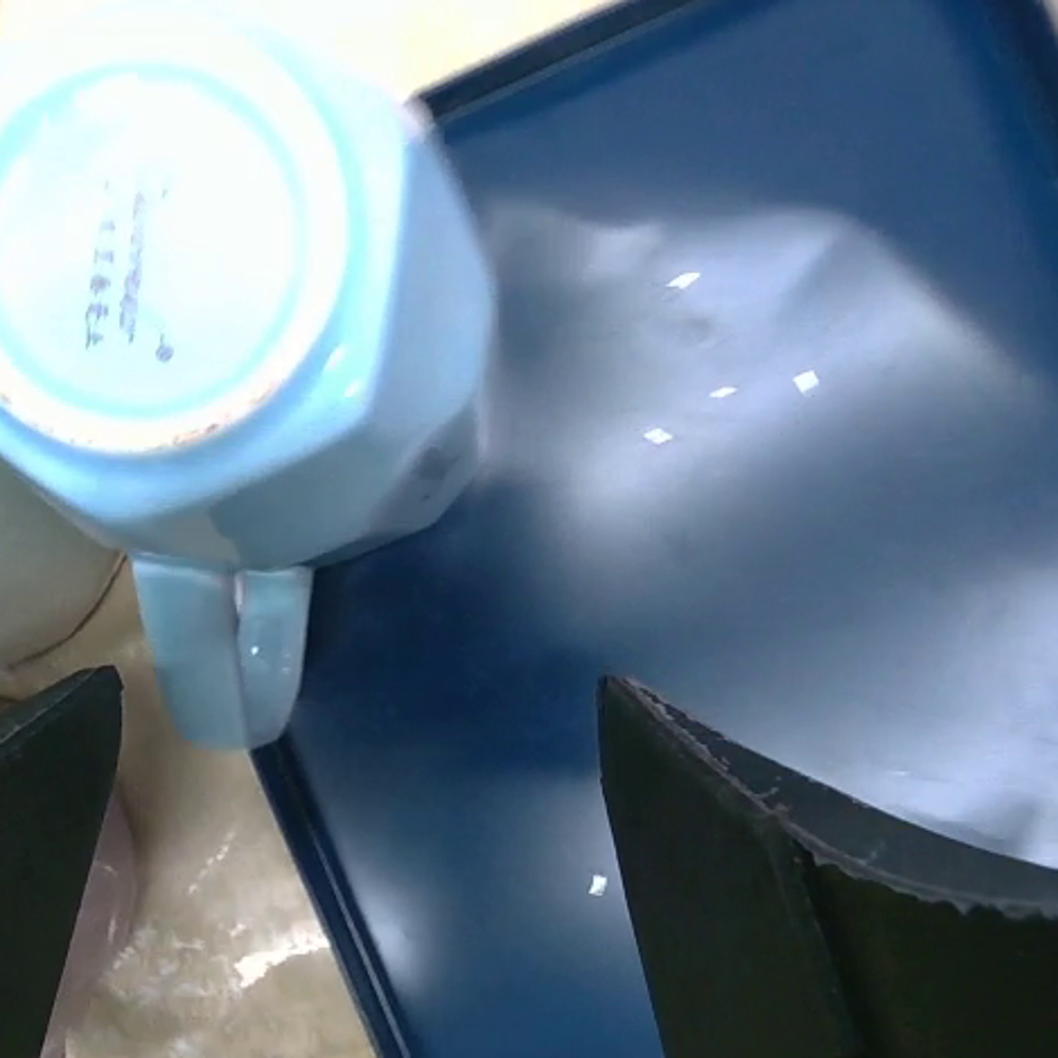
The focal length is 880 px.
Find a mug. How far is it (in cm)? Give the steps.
Location: (201, 292)
Endpoints: (24, 473), (443, 157)
Apparent span = sqrt((443 - 24)**2 + (473 - 157)**2) = 525 px
Real span ~ 6.1 cm
Distance from the camera = focal length * real span / apparent span = 880 * 6.1 / 525 = 10.2 cm
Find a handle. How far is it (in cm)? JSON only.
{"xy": [226, 653], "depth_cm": 13.8}
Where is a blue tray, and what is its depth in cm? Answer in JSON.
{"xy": [792, 490], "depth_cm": 19.3}
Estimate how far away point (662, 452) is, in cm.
19.6
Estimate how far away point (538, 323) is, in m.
0.198
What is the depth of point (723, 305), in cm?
19.3
